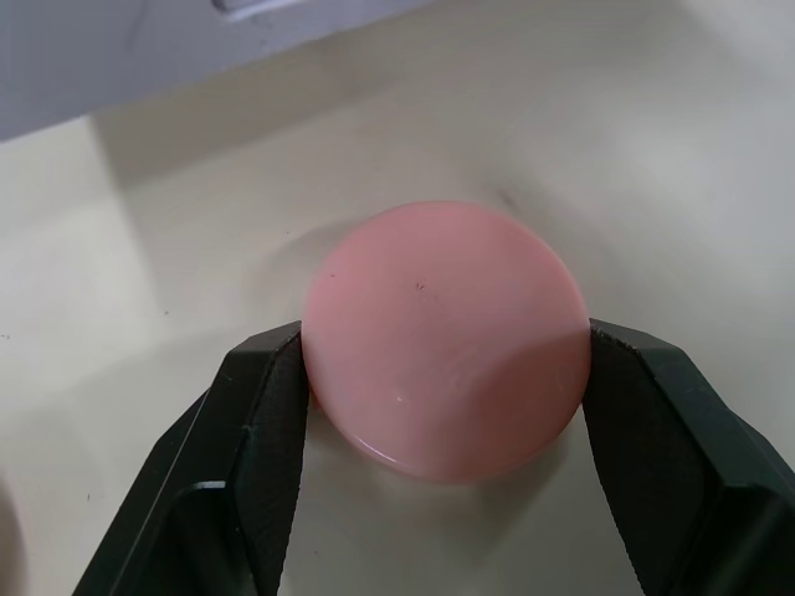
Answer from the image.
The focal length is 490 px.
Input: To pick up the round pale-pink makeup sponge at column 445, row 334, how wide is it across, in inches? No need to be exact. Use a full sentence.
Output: The physical width of the round pale-pink makeup sponge at column 445, row 334 comes out to 2 inches.
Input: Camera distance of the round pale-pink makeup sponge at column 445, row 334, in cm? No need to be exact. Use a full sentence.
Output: The range from the camera to the round pale-pink makeup sponge at column 445, row 334 is 9 centimetres.
